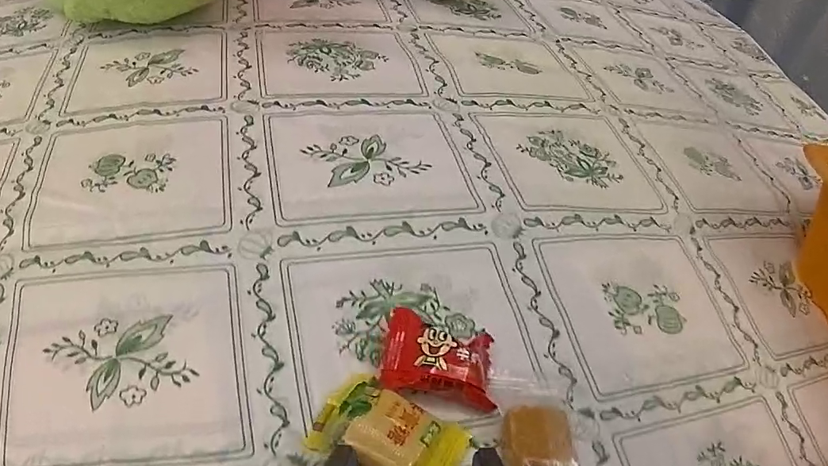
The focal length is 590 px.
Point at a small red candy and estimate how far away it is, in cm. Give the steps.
Position in the image: (423, 356)
Opposite edges: (384, 345), (488, 369)
Size in the image = sqrt((488 - 384)^2 + (369 - 345)^2) = 107 px
Actual size: about 3.6 cm
Distance from the camera = focal length * actual size / size in the image = 590 * 3.6 / 107 = 19.9 cm
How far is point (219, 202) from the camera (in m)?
0.222
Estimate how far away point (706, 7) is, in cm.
51.7
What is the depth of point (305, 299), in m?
0.204
